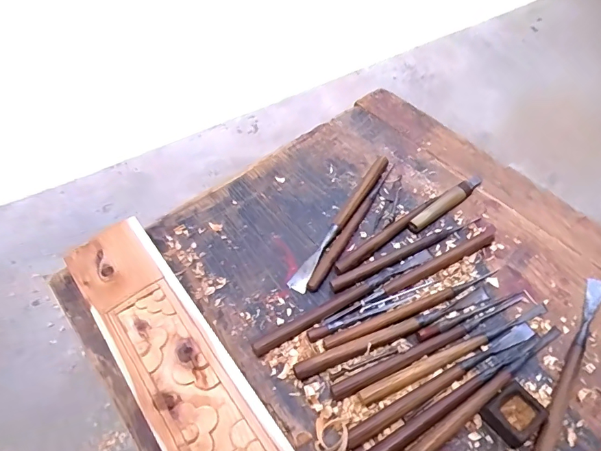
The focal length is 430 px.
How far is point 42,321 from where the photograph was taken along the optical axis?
3.629 ft

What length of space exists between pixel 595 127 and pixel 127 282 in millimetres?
1577

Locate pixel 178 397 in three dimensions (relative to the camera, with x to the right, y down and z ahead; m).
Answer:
(-0.125, 0.178, 0.455)

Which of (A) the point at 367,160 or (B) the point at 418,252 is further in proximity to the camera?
(A) the point at 367,160

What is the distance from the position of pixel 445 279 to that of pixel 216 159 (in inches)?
42.36

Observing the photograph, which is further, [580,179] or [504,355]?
[580,179]

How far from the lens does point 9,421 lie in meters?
0.967

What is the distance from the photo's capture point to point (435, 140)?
69.1cm

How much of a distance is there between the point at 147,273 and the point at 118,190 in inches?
39.57

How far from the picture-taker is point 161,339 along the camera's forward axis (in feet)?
1.640

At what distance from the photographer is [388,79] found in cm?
158.9

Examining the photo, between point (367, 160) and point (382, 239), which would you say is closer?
point (382, 239)

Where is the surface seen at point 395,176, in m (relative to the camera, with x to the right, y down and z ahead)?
(0.147, -0.076, 0.650)

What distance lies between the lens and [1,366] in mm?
1049

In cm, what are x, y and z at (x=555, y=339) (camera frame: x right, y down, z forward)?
(29.9, 13.4, 47.5)

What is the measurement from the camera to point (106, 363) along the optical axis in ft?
1.709

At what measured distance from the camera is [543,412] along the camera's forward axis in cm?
40.9

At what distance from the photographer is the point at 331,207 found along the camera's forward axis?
632mm

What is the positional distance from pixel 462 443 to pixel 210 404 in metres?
0.261

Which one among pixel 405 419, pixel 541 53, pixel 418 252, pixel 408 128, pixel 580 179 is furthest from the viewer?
pixel 541 53

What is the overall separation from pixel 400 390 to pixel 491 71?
1.539m

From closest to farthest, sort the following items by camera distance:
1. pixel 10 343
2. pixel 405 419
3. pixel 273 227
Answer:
1. pixel 405 419
2. pixel 273 227
3. pixel 10 343

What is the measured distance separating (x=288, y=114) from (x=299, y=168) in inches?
34.48
